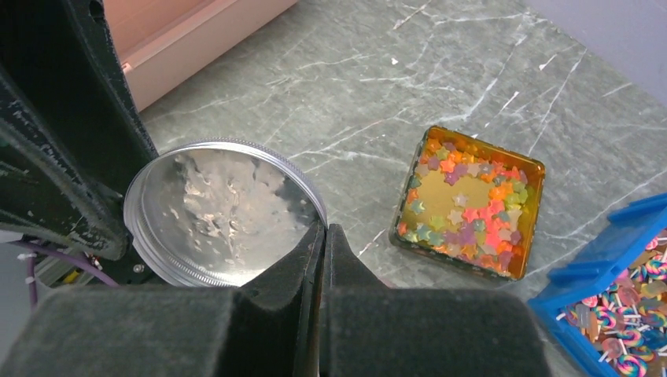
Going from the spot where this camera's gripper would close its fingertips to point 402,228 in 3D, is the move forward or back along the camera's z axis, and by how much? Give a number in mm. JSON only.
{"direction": "forward", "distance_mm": 324}

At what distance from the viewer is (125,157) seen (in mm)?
142

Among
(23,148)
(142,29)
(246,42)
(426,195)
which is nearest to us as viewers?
(23,148)

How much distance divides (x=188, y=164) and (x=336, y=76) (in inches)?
17.82

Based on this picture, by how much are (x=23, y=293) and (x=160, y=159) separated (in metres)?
0.471

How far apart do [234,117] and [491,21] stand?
0.472m

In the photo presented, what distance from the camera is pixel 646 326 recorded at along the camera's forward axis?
0.410m

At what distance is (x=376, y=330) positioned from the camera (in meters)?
0.031

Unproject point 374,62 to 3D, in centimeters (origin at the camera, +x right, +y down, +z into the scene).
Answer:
(5.8, -20.5, 56.1)

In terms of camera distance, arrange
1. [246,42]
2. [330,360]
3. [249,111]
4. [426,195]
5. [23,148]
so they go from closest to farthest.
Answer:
[330,360] → [23,148] → [426,195] → [249,111] → [246,42]

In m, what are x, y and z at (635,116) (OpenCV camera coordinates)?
(0.486, -0.116, 0.554)

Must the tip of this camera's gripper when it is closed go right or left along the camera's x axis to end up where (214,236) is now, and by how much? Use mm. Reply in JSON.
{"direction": "left", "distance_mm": 52}

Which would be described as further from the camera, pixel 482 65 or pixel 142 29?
pixel 482 65

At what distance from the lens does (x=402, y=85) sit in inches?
21.72

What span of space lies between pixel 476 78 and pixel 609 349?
0.417m

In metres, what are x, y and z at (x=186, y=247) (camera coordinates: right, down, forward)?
(-0.072, 0.028, 0.159)

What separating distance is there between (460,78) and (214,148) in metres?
0.522

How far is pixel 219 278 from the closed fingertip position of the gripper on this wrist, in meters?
0.062

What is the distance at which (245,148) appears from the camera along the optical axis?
0.424ft

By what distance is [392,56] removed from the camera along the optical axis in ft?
1.857

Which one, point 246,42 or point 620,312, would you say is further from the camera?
point 246,42

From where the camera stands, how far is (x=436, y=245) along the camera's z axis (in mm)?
469

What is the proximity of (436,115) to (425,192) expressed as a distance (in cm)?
13.1

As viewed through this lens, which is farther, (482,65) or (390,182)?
(482,65)

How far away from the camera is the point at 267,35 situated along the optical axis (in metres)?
0.568

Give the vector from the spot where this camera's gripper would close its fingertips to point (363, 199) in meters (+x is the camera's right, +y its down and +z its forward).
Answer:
(0.041, 0.000, 0.345)

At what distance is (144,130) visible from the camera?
14.3cm
